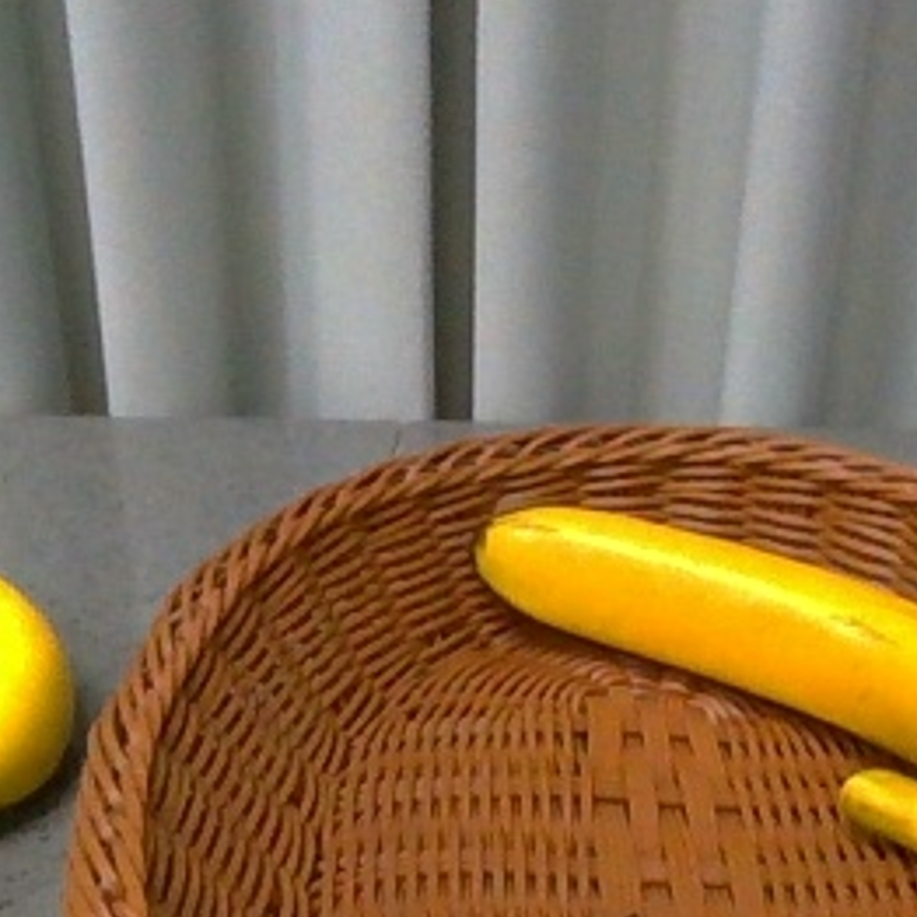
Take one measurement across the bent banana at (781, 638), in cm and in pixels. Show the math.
Physical span ≈ 3.9 cm
Endpoints: (758, 695), (811, 566)
Span in pixels = √((811 − 758)² + (695 − 566)²) = 139 px
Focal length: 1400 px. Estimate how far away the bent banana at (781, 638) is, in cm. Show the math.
Distance from the camera = focal length × physical span / span in pixels = 1400 × 3.9 / 139 = 39.3 cm
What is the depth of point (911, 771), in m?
0.373
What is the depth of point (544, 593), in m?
0.413
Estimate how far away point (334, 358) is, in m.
0.646
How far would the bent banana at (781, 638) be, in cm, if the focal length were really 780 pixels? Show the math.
Distance from the camera = focal length × physical span / span in pixels = 780 × 3.9 / 139 = 21.9 cm
